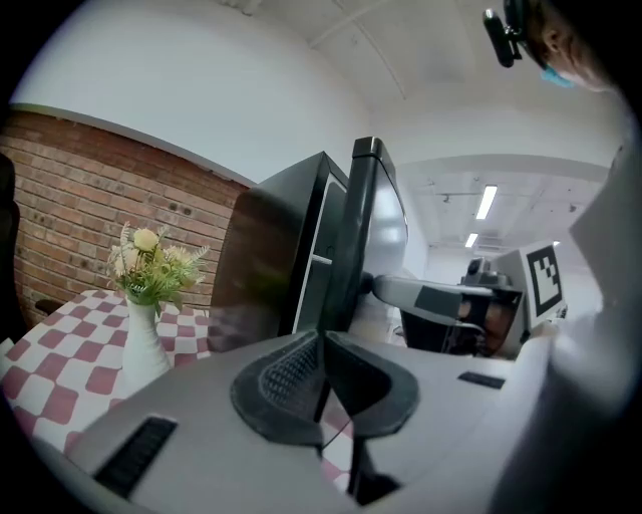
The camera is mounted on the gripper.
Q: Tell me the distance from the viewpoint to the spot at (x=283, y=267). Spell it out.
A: Nineteen centimetres.
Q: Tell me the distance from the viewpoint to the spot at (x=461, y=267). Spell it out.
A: Four hundred one centimetres.
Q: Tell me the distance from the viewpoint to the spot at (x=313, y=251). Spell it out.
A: Nineteen centimetres.
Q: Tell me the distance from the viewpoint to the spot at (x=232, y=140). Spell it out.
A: Fifty-seven centimetres.
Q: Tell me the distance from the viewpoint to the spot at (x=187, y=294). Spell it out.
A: Sixty centimetres.
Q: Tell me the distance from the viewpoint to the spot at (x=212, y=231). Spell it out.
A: Sixty-seven centimetres.
